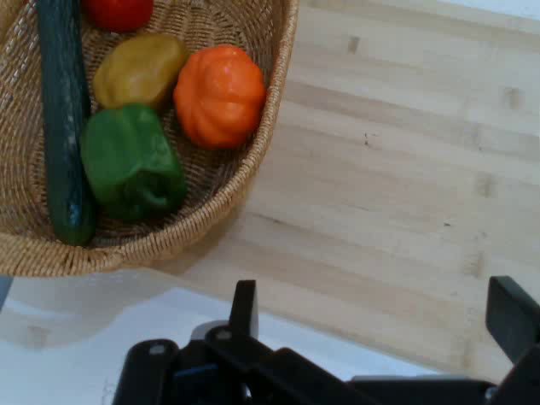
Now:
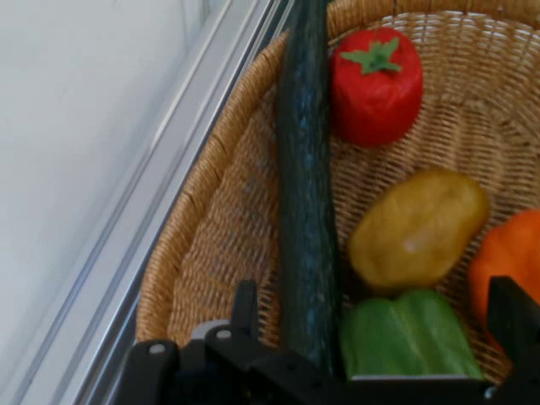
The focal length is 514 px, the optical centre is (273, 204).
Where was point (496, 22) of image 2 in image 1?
out of view
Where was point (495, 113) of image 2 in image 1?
[211, 8]
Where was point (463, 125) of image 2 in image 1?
[190, 17]
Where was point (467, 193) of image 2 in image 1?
[169, 45]
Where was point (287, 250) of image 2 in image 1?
[46, 93]
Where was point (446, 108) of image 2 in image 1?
[178, 7]
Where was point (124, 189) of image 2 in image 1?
out of view
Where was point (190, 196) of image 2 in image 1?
out of view
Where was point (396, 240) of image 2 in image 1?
[119, 75]
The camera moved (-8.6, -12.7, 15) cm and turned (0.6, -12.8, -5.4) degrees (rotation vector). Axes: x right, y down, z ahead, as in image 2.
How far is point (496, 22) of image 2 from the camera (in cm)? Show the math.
Match in image 1: out of view, so can't triangulate
Depth by eye ≈ 36.1 cm
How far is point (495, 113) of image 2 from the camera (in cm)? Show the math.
Match in image 1: (211, 8)
Lens distortion: small
Corrected for the turn = (211, 8) rotated by (-0.6, 12.8, 5.4) degrees = (345, 14)
Disparity in x = 345 − 495 = -150 px
Pixels from centre = 345 − 273 = 72 px
Depth = (focal length × move right − pixels from centre × move ahead) ÷ disparity = (514 × (-8.6) − 72 × 15) ÷ (-150) = (-4420.4 − 1080) ÷ (-150) = -5500.4 ÷ (-150) = 36.7 cm
